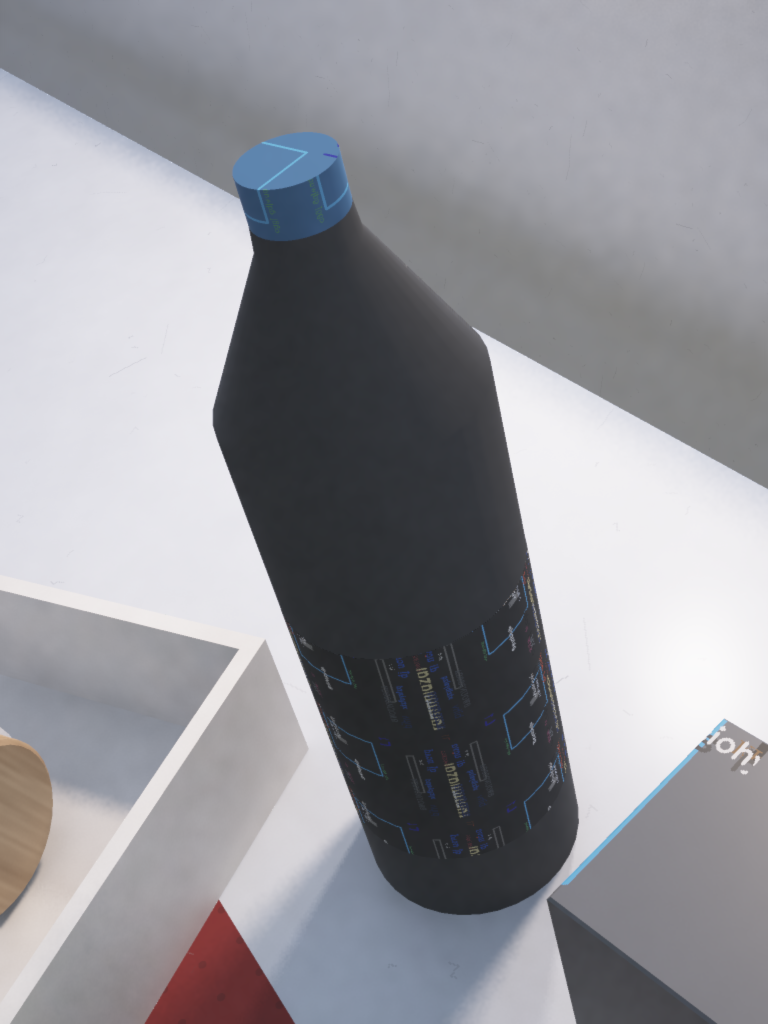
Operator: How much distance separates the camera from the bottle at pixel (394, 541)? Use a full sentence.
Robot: In this image, the depth of the bottle at pixel (394, 541) is roughly 16.4 inches.
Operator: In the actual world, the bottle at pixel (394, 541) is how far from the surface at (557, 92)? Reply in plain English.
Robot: Straight-line distance, the bottle at pixel (394, 541) to the surface at (557, 92): 17.9 inches.
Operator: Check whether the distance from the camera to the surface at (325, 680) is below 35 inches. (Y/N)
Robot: Y
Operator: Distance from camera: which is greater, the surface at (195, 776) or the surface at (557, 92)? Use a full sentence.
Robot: From the camera's viewpoint, the farther of the surface at (195, 776) and the surface at (557, 92) is the surface at (557, 92).
